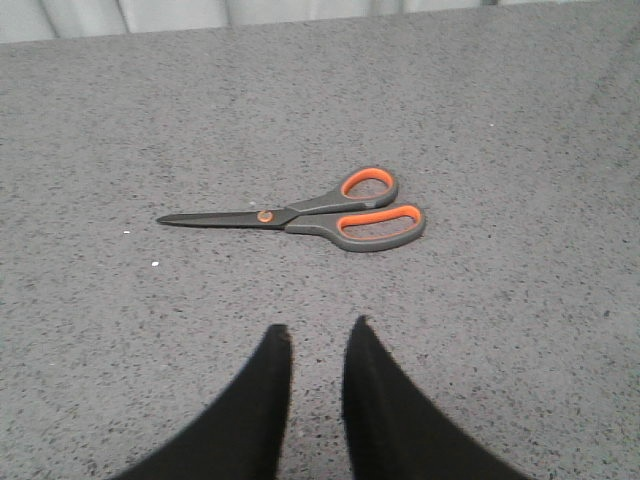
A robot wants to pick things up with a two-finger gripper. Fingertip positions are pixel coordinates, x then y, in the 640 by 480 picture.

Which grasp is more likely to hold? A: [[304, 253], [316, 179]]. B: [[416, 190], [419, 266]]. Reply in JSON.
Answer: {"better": "A", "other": "slips"}

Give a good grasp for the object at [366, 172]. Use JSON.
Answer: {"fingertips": [[339, 172], [363, 260]]}

